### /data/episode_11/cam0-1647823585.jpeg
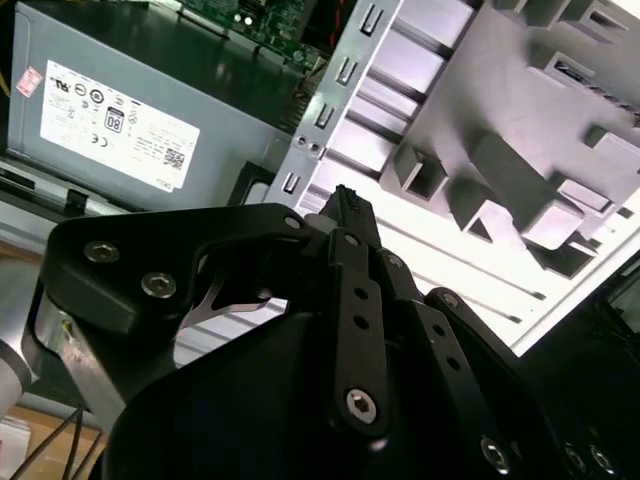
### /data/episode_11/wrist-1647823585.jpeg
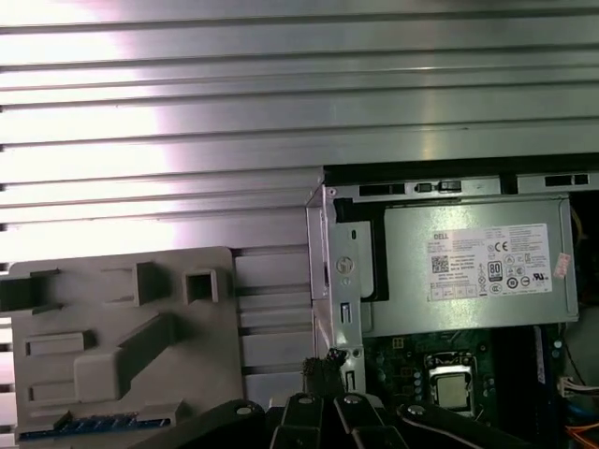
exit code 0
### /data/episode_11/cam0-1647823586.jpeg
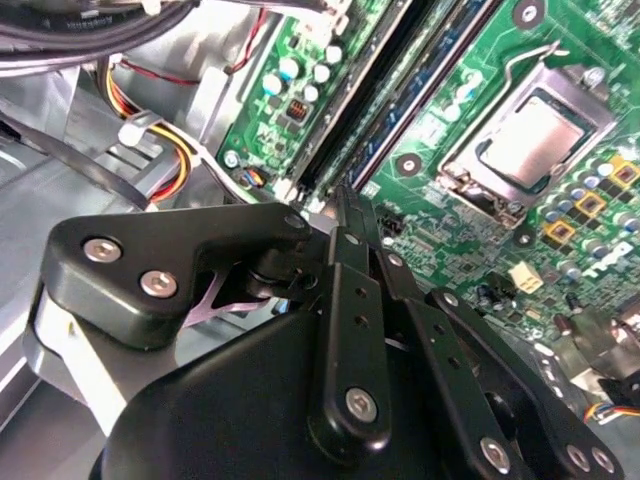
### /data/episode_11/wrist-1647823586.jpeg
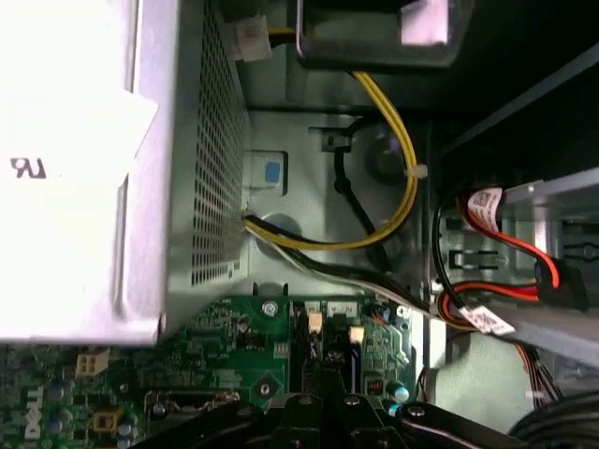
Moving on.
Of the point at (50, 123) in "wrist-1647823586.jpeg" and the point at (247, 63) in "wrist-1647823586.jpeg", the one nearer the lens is the point at (50, 123) in "wrist-1647823586.jpeg".
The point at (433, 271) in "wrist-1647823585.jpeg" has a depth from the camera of 222 mm.
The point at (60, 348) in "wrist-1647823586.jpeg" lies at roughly 196 mm from the camera.
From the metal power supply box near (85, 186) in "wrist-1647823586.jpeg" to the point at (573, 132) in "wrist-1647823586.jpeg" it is 137 mm.
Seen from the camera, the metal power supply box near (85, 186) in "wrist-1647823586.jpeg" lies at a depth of 63 mm.
